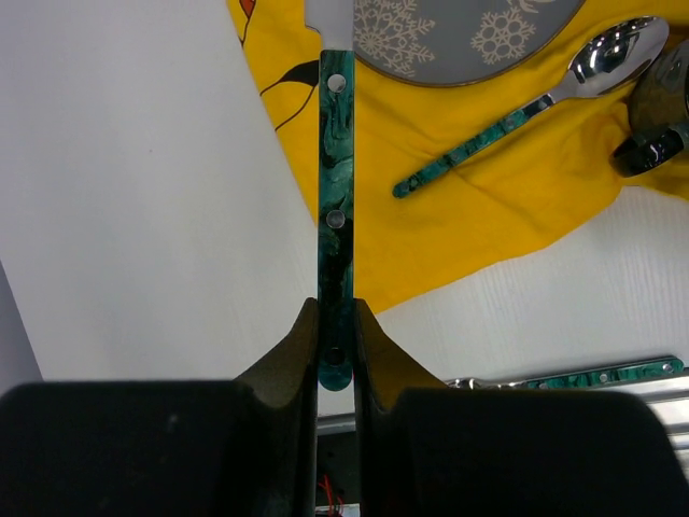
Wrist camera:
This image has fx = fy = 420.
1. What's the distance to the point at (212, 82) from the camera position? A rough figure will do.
372 mm.
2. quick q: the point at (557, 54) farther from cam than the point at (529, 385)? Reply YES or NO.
NO.
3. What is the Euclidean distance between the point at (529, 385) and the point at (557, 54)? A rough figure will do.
253 mm.
